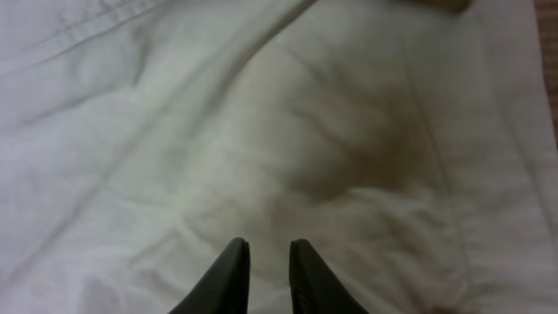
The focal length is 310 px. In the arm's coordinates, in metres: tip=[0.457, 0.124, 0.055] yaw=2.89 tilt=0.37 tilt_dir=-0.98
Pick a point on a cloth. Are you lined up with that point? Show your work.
Cloth: at (274, 108)
Going straight down, the gripper lands at: (303, 190)
Error right in the picture ≈ -0.016 m
Error up in the picture ≈ 0.040 m
Picture right, in the arm's axes = (cos(yaw), sin(yaw)) = (cos(2.89), sin(2.89)) = (-0.969, 0.249)
Picture up, in the arm's axes = (-sin(yaw), cos(yaw)) = (-0.249, -0.969)
Move = error right * picture right + error up * picture up = -0.016 * (-0.969, 0.249) + 0.040 * (-0.249, -0.969) = (0.006, -0.043) m
New position = tip + move = (0.457, 0.124) + (0.006, -0.043) = (0.463, 0.081) m
Length of the move = sqrt(0.006^2 + (-0.043)^2) = 0.043 m
Lined up (within 0.02 m)? 0.043 >= 0.02, so no
